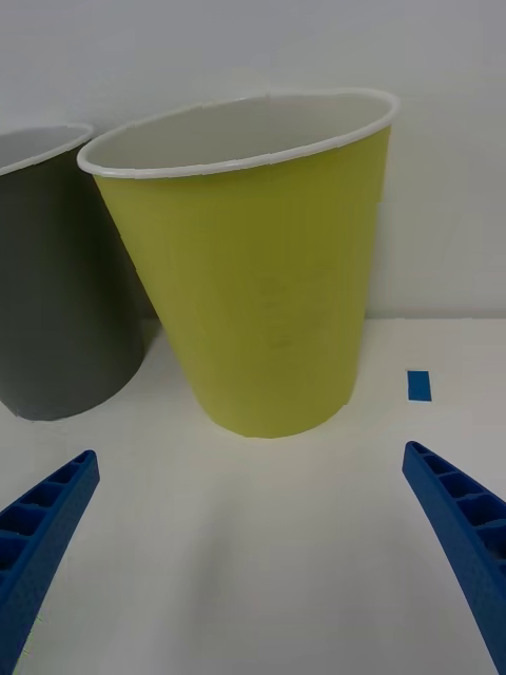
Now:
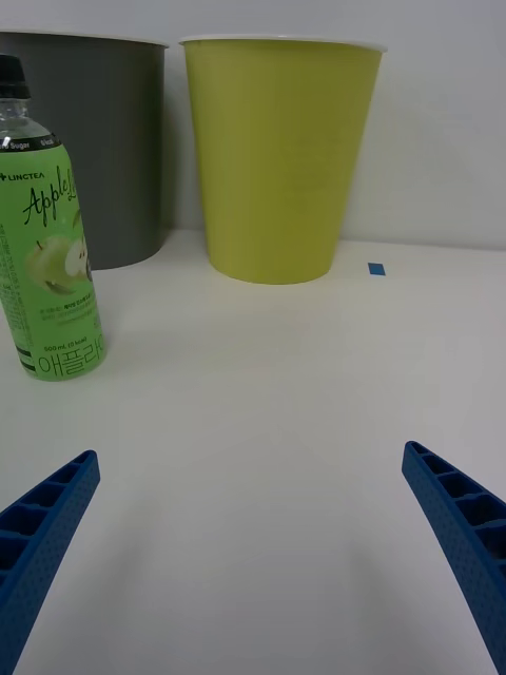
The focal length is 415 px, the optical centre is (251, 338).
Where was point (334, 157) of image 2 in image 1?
[328, 293]
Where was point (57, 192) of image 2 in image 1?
out of view
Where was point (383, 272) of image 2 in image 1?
[427, 391]
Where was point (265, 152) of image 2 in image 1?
[217, 308]
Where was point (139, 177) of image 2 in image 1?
[85, 313]
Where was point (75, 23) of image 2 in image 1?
out of view
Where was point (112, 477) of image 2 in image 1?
out of view
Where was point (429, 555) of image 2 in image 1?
out of view
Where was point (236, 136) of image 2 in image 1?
[174, 290]
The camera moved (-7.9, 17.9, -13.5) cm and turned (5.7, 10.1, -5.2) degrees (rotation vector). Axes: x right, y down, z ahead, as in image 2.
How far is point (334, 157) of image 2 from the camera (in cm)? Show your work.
Same point in image 1: (328, 293)
Lens distortion: small
With the camera's turn undone = (328, 293) rotated by (-5.7, -10.1, 5.2) degrees = (256, 339)
Shift in y = 339 − 157 = 182 px
Pixels from centre = 339 − 338 = 1 px
Depth = (focal length × move down − pixels from centre × move ahead) / shift = (415 × 17.9 − 1 × (-13.5)) / 182 = (7428.5 − (-13.5)) / 182 = 7442 / 182 = 40.9 cm
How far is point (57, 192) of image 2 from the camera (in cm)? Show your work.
Same point in image 1: out of view, so can't triangulate
Depth by eye ≈ 25.2 cm
